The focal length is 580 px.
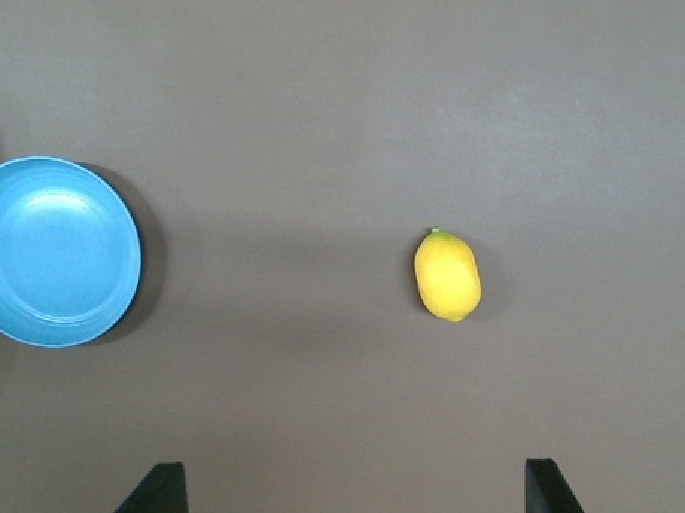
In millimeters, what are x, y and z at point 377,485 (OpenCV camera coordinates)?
(38, 249, 621)

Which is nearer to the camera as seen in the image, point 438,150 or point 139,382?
point 438,150

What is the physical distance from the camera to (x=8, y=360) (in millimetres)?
660

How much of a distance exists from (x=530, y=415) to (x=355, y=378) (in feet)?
0.620

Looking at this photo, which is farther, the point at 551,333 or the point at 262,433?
the point at 262,433

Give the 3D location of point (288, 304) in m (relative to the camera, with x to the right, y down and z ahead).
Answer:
(-0.056, 0.050, 0.609)

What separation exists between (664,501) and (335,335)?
1.290 feet

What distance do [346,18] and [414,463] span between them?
0.464m

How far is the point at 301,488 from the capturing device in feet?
2.077

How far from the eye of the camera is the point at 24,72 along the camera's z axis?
2.021 ft

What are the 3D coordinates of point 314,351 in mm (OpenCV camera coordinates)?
(-28, 100, 612)

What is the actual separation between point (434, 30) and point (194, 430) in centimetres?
48.8

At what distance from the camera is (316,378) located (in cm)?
61.5

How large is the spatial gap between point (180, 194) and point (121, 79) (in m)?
0.129

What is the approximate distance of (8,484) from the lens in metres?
0.680

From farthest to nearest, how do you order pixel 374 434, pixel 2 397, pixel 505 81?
1. pixel 2 397
2. pixel 374 434
3. pixel 505 81

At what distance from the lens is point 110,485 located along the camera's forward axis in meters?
0.663

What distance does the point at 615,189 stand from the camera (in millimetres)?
548

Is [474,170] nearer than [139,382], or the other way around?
[474,170]

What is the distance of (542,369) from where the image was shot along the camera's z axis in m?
0.580

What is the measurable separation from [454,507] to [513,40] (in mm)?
489

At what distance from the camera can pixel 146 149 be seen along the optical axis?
1.997 feet

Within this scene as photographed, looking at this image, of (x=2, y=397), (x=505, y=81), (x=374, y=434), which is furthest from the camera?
(x=2, y=397)
